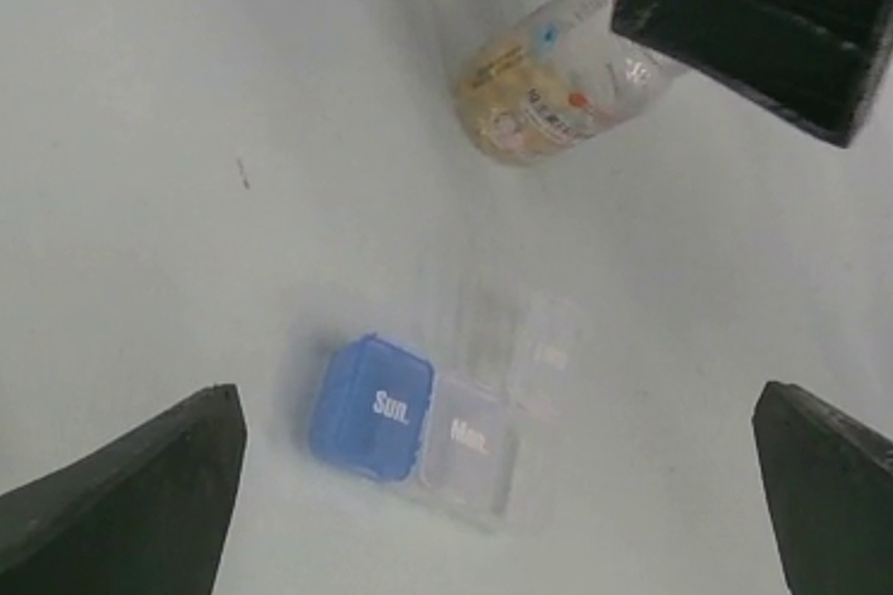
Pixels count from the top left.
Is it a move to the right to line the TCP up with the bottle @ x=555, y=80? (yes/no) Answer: yes
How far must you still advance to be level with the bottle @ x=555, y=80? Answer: Roughly 18 cm ahead of the tips.
